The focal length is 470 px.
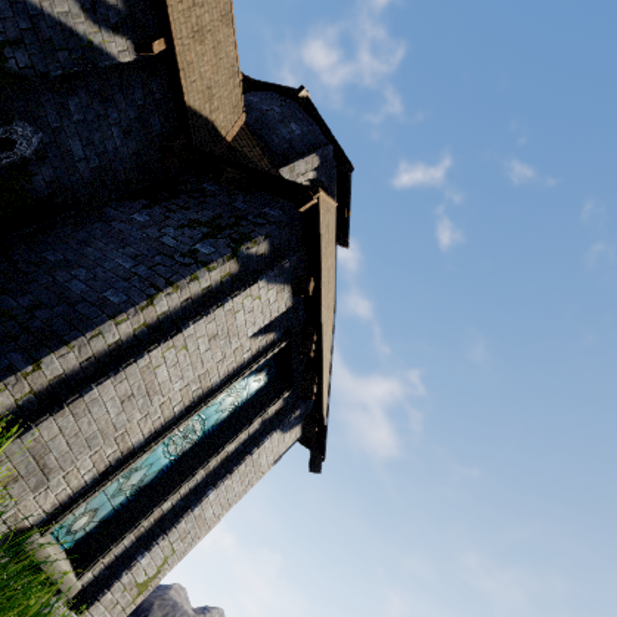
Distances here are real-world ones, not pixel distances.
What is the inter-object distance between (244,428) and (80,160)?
5.48 metres

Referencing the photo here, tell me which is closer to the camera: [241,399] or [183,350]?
[183,350]

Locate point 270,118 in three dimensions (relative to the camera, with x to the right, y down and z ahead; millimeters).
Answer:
(-1056, -5335, 13520)

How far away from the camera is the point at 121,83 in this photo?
7993mm

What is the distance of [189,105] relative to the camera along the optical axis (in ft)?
28.5

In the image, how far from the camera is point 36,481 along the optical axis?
576 centimetres

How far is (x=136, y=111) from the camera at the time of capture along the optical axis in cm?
836

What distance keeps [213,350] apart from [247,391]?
2132 mm

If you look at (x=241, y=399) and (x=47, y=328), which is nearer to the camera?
(x=47, y=328)

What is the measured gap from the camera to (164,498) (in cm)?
809

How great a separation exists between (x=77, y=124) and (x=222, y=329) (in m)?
3.99

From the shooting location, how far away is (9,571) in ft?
14.3

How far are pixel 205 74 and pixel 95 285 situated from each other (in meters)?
5.18

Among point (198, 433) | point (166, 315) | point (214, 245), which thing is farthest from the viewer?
point (198, 433)

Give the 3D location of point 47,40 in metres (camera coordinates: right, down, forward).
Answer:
(-3.58, -3.68, 6.80)

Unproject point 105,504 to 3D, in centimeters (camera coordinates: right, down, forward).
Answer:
(-313, 302, 739)

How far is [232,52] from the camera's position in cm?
1098

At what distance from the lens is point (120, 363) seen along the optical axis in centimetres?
615

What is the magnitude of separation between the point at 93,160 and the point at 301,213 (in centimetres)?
359

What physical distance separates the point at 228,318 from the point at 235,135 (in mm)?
5919

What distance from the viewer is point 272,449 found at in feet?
33.2

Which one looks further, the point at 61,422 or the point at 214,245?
the point at 214,245

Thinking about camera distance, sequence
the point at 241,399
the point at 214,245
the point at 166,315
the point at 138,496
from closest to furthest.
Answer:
the point at 166,315
the point at 214,245
the point at 138,496
the point at 241,399
